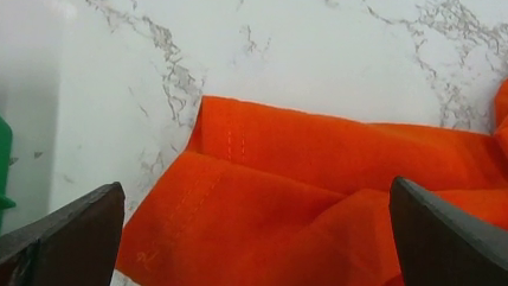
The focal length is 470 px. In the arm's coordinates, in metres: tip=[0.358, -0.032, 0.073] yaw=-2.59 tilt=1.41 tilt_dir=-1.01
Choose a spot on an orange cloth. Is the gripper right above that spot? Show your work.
Orange cloth: pixel (261, 234)
Going straight down, the gripper lands at: (263, 231)
Offset right in the picture ≈ -0.001 m
Offset up in the picture ≈ -0.002 m
Picture right, in the arm's axes = (cos(yaw), sin(yaw)) = (cos(-2.59), sin(-2.59)) = (-0.852, -0.524)
Picture up, in the arm's axes = (-sin(yaw), cos(yaw)) = (0.524, -0.852)
Move = offset right × picture right + offset up × picture up = -0.001 × (-0.852, -0.524) + (-0.002) × (0.524, -0.852) = (0.000, 0.002) m
Target = tip + move = (0.358, -0.032) + (0.000, 0.002) = (0.358, -0.030) m
Length of the move = √(0.000² + 0.002²) = 0.002 m
Lined up (within 0.02 m)? 0.002 < 0.02, so yes
